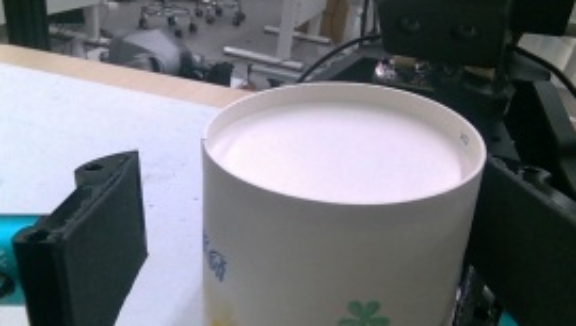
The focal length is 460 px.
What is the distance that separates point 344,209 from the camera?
6.8cm

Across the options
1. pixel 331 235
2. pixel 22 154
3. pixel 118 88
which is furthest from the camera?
pixel 118 88

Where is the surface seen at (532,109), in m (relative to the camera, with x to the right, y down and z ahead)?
(0.083, -0.018, 0.163)

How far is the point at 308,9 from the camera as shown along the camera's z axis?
2.855m

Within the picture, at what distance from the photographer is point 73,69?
55.5cm

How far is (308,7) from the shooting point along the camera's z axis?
2.848 m

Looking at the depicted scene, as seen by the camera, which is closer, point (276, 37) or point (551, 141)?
point (551, 141)

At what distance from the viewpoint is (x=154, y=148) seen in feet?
1.308

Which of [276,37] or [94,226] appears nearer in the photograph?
[94,226]

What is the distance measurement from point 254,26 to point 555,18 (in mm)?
3608

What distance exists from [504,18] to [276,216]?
109 millimetres

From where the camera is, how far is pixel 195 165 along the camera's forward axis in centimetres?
38.3

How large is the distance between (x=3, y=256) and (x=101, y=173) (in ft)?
0.078

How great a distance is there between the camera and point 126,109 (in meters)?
0.461

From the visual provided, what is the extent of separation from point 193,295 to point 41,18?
4.137 ft

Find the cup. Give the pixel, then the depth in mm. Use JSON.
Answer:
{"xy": [344, 273], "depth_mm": 72}

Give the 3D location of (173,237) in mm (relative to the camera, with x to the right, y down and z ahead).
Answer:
(-75, 49, 298)

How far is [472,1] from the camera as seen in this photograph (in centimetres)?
14.3
